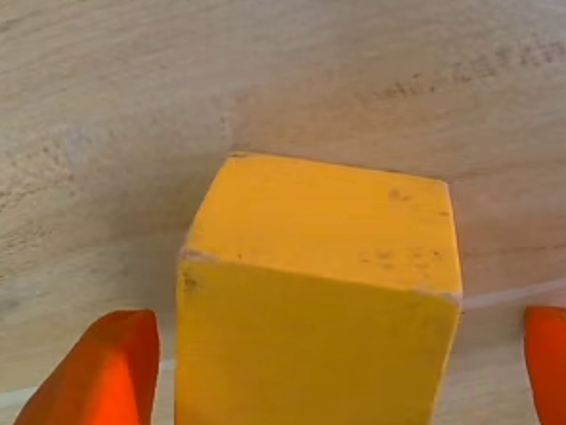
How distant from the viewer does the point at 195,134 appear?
139 mm

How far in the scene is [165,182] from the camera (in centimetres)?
14.4

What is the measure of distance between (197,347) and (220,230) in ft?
0.058

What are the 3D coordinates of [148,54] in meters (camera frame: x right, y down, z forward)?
(-0.023, -0.027, 0.133)

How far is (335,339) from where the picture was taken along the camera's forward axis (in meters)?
0.107

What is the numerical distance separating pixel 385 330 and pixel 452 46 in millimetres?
50

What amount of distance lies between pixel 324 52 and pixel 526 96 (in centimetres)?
3.5

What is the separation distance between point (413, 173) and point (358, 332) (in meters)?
0.041

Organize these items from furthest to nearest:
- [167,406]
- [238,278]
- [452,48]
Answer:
1. [167,406]
2. [452,48]
3. [238,278]

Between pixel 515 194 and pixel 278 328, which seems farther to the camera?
pixel 515 194

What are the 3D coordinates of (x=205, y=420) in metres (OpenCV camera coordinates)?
(-0.012, 0.033, 0.118)

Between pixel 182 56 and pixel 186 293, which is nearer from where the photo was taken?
pixel 186 293

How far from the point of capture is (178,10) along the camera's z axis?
0.129m

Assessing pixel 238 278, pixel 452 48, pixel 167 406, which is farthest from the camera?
pixel 167 406

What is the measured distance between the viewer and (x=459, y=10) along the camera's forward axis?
4.83 inches

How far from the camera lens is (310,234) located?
0.112 metres

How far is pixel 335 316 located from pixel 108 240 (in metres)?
0.064

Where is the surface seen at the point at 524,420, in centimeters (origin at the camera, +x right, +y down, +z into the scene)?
(5.4, 4.6, 16.0)

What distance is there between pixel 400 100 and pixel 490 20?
19 mm

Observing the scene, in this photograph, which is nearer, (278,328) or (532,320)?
(278,328)

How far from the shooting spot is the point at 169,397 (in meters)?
0.170

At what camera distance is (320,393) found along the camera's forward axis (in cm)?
11.2

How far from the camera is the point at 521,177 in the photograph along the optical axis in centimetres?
13.4
